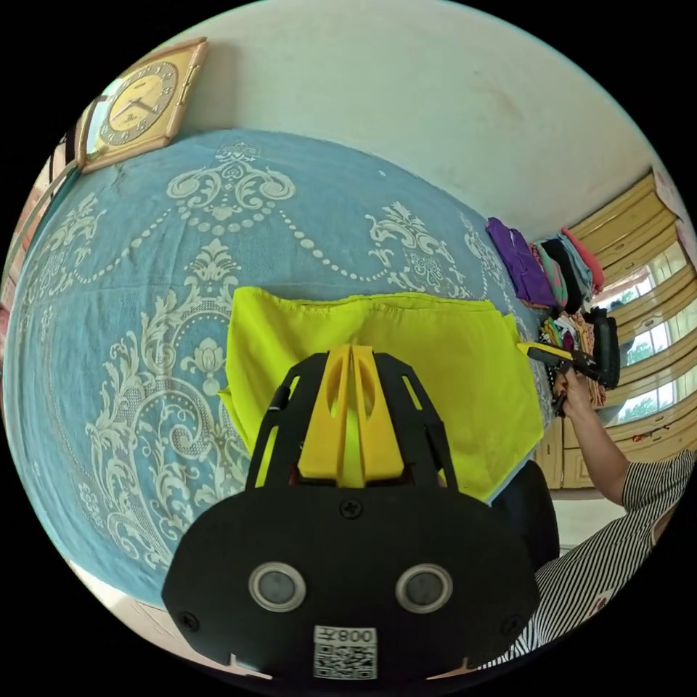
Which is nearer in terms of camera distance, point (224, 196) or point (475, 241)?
point (224, 196)

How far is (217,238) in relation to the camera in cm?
35.4

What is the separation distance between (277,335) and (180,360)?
0.18 metres

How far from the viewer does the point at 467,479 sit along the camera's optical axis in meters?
0.39

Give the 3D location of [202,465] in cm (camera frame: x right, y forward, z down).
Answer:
(-23.8, 24.7, 18.0)

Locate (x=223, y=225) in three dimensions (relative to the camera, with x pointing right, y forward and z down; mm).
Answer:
(-299, 367, -303)

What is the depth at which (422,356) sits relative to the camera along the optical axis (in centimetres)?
46.0

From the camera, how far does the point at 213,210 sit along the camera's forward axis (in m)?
0.36

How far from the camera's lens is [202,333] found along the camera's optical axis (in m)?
0.30

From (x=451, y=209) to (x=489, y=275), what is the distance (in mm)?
455

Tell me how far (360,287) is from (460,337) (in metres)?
0.32

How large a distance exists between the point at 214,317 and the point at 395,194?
82.0cm

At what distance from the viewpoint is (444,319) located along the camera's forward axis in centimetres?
52.9

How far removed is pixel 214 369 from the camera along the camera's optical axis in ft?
0.99

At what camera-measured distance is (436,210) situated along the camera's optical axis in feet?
2.65

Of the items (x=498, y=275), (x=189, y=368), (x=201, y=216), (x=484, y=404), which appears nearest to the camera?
(x=189, y=368)

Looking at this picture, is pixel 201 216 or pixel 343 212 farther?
pixel 343 212

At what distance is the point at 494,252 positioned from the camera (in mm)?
1010

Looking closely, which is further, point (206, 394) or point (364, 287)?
point (364, 287)

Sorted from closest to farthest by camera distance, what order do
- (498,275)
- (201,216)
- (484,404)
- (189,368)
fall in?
(189,368)
(201,216)
(484,404)
(498,275)

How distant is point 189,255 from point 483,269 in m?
1.14

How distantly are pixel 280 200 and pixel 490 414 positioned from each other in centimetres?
85.9

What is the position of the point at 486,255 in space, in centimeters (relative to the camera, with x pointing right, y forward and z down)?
(77.6, 92.2, -56.2)
